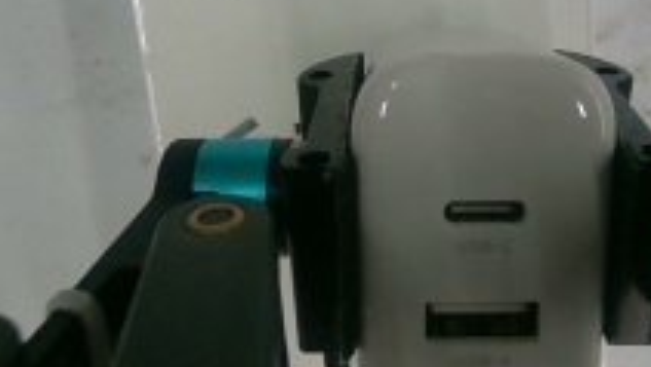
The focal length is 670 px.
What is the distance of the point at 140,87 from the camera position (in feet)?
0.52

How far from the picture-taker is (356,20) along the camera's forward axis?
0.406 ft

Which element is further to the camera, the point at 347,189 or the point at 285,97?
the point at 285,97

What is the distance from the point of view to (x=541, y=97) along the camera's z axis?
8.0 cm

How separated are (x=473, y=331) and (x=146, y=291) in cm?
4.5

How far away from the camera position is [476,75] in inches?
3.14

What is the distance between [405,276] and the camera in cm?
8.8

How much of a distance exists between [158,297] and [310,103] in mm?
46

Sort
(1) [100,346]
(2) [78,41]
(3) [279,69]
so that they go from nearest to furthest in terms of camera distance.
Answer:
1. (1) [100,346]
2. (3) [279,69]
3. (2) [78,41]

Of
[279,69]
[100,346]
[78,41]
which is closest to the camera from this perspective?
[100,346]

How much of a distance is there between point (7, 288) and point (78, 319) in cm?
11.0

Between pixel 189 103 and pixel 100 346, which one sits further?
pixel 189 103

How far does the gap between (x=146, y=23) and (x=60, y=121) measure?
0.154 ft

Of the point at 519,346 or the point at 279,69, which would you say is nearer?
the point at 519,346

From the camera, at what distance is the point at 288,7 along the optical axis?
124mm

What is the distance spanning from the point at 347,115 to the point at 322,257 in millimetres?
20

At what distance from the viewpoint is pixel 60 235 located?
16.7cm

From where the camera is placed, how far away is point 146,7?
0.412 feet

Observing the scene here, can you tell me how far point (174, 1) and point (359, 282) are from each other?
66 millimetres

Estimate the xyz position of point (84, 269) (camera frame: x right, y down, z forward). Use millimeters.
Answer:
(-57, 20, 169)

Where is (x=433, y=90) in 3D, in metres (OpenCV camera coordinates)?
(0.013, -0.011, 0.081)

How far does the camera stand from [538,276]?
0.281 feet

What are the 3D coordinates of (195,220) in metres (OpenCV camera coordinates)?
(-0.014, 0.004, 0.077)
